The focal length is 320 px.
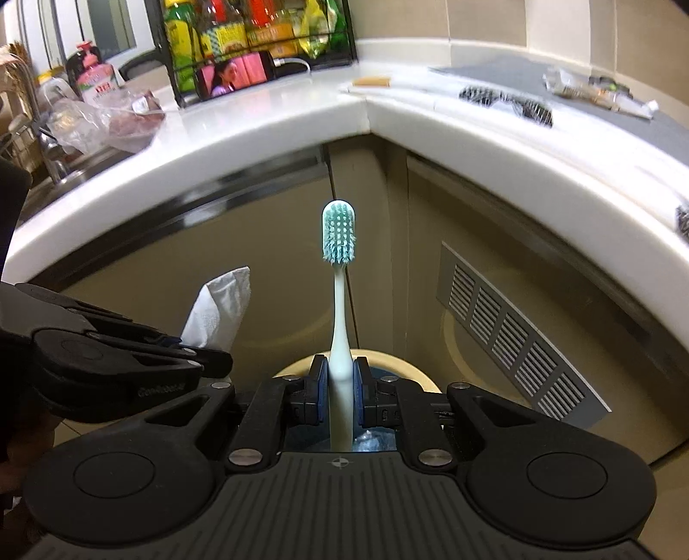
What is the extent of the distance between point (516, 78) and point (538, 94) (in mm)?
104

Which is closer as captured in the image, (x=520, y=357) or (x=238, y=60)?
(x=520, y=357)

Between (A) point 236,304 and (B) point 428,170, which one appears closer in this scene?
(A) point 236,304

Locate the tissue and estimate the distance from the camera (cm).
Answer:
[219,310], 21.0 cm

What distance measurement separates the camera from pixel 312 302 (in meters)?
0.451

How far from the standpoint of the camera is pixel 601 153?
13.1 cm

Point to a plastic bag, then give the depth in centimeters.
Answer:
[99,125], 40.4 centimeters

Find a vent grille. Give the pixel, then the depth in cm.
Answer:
(512, 340), 26.8 cm

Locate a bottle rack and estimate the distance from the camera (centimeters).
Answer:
(254, 38), 51.4 centimeters

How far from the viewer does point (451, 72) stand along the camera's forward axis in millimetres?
352

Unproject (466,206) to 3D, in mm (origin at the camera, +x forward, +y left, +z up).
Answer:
(263, -108, 72)

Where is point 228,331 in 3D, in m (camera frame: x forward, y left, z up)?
(0.213, 0.080, -0.030)

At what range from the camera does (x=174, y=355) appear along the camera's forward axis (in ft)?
0.515

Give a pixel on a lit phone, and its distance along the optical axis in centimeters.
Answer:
(234, 75), 52.9 centimeters

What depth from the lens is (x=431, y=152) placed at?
240 millimetres

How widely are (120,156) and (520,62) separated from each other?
2.684ft

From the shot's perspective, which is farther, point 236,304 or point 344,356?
point 236,304

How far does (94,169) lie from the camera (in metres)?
0.521

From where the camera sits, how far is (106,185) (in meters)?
0.251

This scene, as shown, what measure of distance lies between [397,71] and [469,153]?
14.70 inches

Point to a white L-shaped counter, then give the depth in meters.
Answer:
(275, 129), 0.275 meters

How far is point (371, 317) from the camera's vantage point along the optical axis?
531 mm

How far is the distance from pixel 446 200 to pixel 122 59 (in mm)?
949
